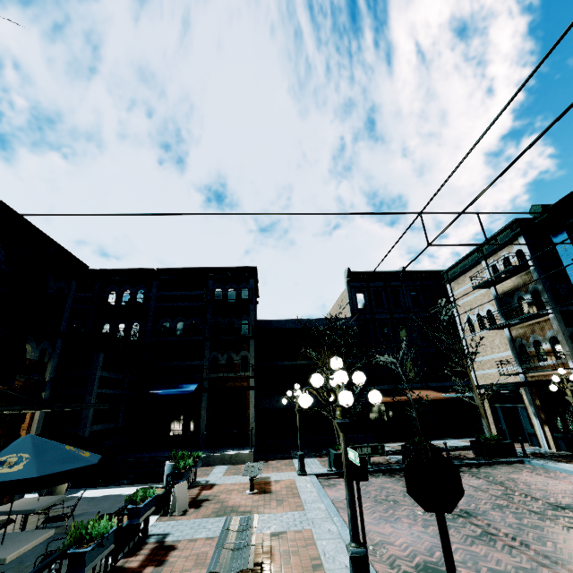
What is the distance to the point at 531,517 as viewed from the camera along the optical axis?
294 inches

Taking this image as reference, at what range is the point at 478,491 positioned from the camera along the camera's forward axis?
31.4ft

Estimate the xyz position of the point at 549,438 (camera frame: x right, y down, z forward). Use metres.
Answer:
(13.56, 7.83, 14.79)

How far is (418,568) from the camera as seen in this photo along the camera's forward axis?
5516 mm

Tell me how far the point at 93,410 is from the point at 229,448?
759cm

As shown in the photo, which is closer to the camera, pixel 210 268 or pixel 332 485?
pixel 332 485

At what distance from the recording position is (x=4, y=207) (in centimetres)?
1000

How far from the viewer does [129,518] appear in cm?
619

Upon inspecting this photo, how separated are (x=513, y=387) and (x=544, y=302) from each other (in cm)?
566

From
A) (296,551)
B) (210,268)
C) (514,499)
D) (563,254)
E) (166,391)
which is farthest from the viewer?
(210,268)

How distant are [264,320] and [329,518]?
618 inches

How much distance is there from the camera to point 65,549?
172 inches

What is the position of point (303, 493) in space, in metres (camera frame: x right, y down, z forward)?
(0.60, 7.09, 9.80)

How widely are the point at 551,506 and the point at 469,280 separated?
14.9m

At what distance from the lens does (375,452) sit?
4883mm

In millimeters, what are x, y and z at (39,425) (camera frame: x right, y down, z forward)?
(-9948, 5615, 11555)

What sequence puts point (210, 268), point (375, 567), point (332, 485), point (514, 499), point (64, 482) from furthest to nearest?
point (210, 268) → point (332, 485) → point (514, 499) → point (375, 567) → point (64, 482)

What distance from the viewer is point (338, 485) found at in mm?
11023

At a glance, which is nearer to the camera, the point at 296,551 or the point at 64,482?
the point at 64,482

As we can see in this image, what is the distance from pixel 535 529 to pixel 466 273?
55.2 feet

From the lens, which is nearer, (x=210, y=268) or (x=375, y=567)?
(x=375, y=567)

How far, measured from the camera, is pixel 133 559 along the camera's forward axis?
6.16 metres

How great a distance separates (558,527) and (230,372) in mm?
16035
